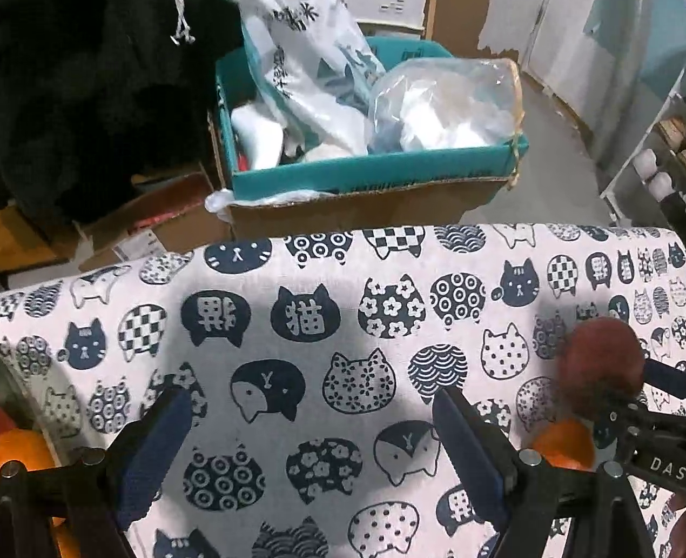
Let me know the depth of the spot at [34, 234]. It's roughly 0.451 m from the lens.
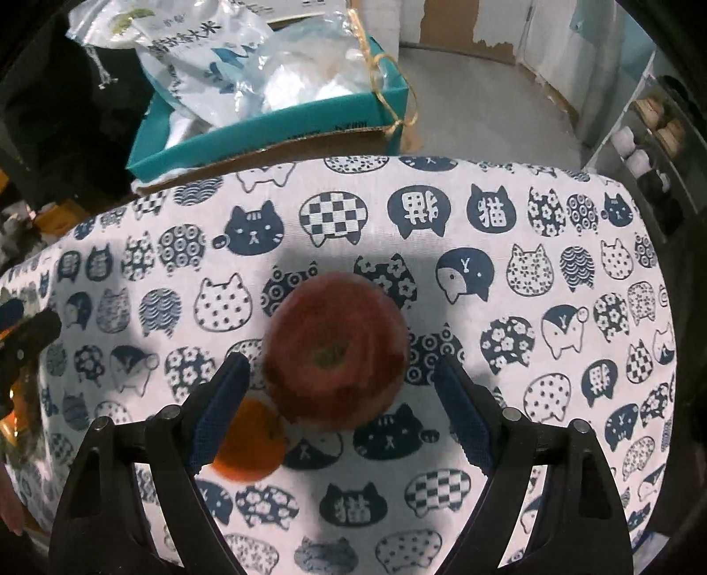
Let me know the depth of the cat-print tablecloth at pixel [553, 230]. It's roughly 0.152 m from the lens.
